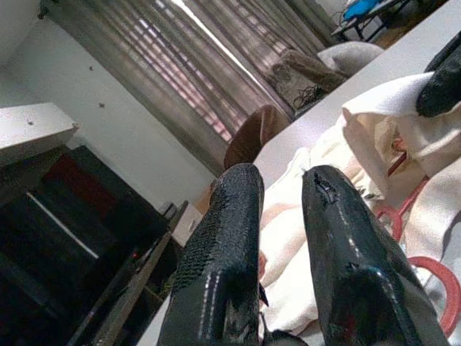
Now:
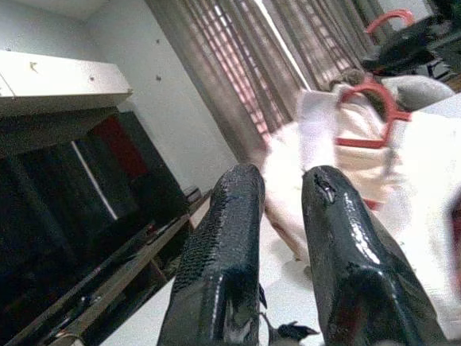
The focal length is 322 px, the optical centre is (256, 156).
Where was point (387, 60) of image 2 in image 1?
moved
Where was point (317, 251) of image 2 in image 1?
on the gripper
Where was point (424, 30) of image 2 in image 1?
moved
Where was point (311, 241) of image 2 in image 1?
on the gripper
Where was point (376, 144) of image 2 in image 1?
moved
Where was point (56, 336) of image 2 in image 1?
out of view
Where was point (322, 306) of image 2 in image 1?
on the gripper
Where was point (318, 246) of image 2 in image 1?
on the gripper
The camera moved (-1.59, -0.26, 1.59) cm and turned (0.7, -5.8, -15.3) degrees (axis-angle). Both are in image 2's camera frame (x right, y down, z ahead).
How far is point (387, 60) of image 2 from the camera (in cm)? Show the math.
In image 1: it moved, so can't triangulate
Estimated depth ≈ 31.2 cm
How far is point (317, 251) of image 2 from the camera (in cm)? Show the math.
In image 1: it moves with the camera, so can't triangulate
Estimated depth ≈ 7.5 cm
